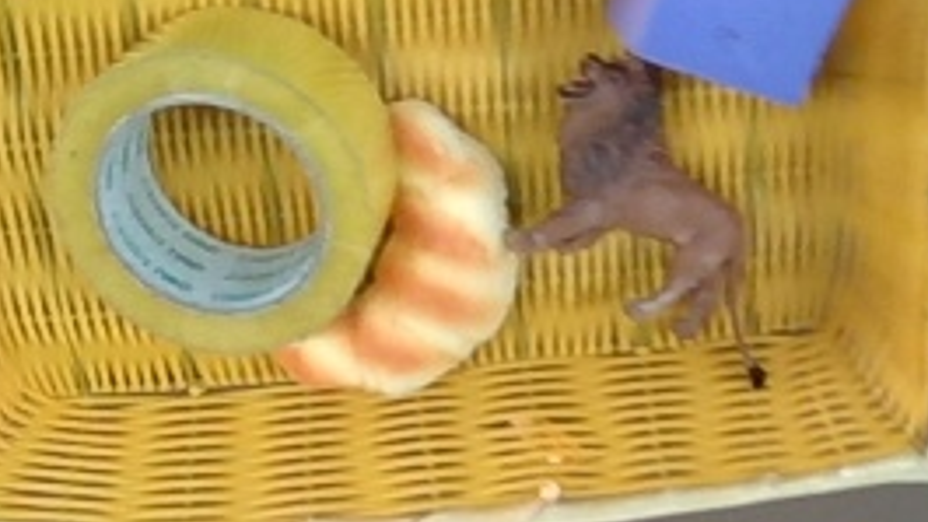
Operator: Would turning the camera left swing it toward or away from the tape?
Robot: Toward
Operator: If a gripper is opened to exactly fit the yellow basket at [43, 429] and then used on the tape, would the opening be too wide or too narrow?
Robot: Too wide
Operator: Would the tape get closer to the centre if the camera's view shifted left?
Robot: Yes
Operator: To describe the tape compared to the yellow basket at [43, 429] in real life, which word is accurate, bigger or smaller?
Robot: Smaller
